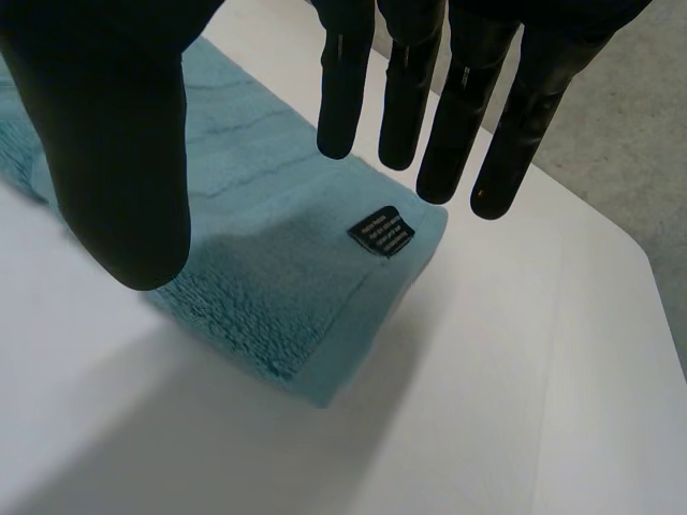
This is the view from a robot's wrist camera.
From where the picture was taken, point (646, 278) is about nineteen inches away.
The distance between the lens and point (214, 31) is sixteen inches.
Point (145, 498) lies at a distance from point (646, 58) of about twenty-five inches.
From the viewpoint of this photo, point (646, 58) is twenty inches away.
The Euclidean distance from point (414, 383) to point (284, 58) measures fifteen inches.
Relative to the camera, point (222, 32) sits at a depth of sixteen inches.
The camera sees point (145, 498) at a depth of five inches.
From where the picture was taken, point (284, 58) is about seventeen inches away.
